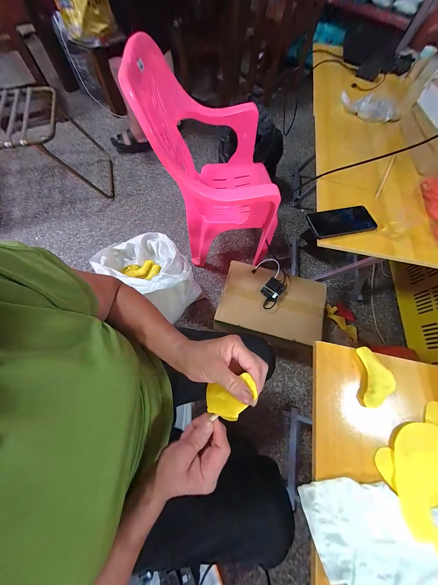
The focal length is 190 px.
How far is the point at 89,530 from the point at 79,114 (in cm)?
248.8

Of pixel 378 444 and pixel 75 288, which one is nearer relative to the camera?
pixel 75 288

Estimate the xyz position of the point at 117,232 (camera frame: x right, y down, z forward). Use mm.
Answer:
(-584, -344, 1096)

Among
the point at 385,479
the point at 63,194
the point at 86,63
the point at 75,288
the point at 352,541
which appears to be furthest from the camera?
the point at 86,63

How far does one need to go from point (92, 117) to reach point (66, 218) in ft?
3.518

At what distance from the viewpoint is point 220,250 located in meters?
1.075

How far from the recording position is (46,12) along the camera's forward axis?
139.7 cm

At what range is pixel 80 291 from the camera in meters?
0.233

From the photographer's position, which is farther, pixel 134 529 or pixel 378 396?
pixel 378 396

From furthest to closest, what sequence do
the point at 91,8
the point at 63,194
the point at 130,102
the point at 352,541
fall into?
1. the point at 63,194
2. the point at 91,8
3. the point at 130,102
4. the point at 352,541

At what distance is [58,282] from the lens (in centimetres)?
21.3

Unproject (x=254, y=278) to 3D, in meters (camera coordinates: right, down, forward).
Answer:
(0.147, -0.057, 0.798)

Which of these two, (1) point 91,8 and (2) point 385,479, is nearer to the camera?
(2) point 385,479

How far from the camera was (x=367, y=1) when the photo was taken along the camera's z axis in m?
1.460

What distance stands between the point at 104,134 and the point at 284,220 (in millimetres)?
1464

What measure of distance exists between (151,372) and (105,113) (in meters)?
2.036

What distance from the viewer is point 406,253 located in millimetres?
461

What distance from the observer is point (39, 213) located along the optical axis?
3.787 feet

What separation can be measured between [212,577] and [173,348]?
0.664 m

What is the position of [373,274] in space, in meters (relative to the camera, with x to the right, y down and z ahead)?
(0.835, -0.097, 1.029)

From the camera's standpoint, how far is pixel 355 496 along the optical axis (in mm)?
301

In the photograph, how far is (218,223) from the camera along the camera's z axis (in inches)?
30.13

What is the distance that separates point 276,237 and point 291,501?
1.153 m
